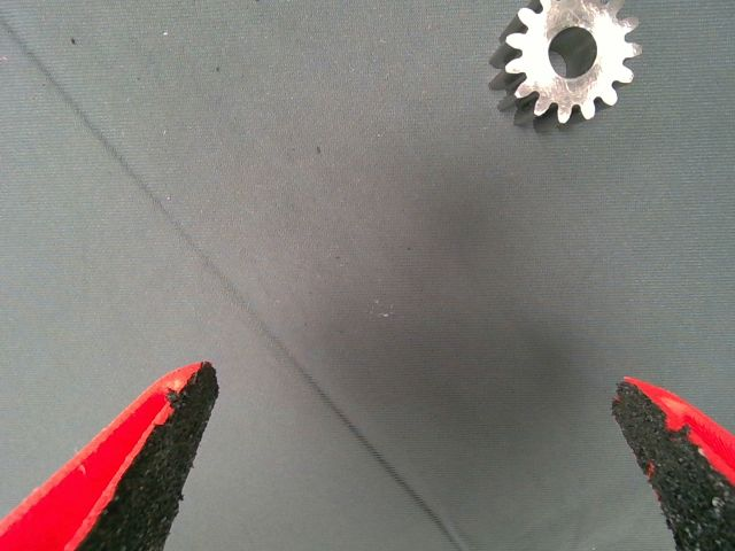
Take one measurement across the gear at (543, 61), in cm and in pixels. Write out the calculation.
True size ≈ 4.2 cm
Edge pixels: (492, 61), (623, 61)
Apparent size = 623 - 492 = 131 px
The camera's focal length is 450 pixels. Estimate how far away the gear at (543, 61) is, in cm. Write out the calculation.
Distance from the camera = focal length · true size / apparent size = 450 · 4.2 / 131 = 14.4 cm
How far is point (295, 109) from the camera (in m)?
0.167
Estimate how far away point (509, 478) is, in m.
0.194
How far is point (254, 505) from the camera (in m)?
0.201
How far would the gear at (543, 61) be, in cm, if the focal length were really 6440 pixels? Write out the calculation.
Distance from the camera = focal length · true size / apparent size = 6440 · 4.2 / 131 = 206.5 cm
